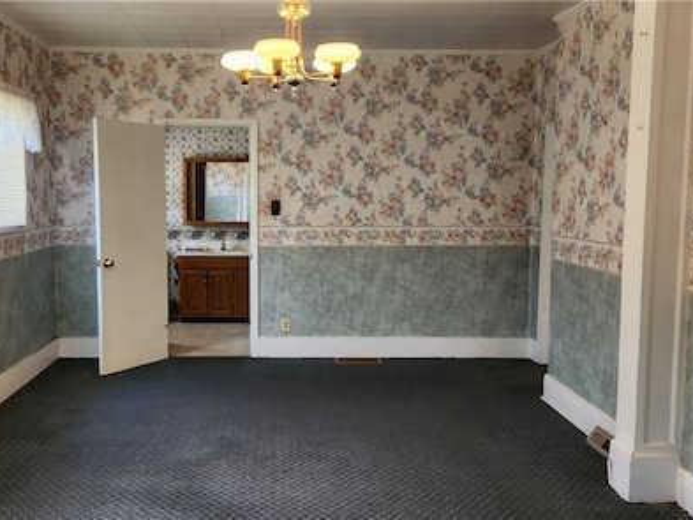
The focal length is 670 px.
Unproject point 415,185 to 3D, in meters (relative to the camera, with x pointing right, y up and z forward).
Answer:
(0.56, 0.62, 5.72)

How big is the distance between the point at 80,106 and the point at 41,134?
17.4 inches

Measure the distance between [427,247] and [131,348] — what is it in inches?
102

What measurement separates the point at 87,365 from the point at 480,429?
122 inches

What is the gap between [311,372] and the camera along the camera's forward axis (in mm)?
5265

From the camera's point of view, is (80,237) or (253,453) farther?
(80,237)

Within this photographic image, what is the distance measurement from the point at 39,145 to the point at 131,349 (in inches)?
67.7

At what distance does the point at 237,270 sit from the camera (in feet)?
23.4

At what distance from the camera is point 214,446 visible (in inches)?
143

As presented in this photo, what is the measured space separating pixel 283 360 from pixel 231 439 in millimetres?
1886

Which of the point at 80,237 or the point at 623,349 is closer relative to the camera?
the point at 623,349

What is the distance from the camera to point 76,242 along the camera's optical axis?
543cm

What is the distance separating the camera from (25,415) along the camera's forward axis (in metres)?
4.02

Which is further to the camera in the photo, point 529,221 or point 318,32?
point 529,221

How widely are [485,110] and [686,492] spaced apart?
346 centimetres

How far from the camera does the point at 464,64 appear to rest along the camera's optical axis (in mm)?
5666

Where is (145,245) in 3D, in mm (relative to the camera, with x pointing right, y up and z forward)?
(-1610, 113, 5251)

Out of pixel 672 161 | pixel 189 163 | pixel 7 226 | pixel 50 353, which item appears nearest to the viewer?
pixel 672 161

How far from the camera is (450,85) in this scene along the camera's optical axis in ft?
18.6

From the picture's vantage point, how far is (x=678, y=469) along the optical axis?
10.4ft

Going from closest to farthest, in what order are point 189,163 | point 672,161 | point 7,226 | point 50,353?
point 672,161 < point 7,226 < point 50,353 < point 189,163

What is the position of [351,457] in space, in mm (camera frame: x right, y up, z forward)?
(22, -1039, 3561)

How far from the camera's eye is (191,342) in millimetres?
6217
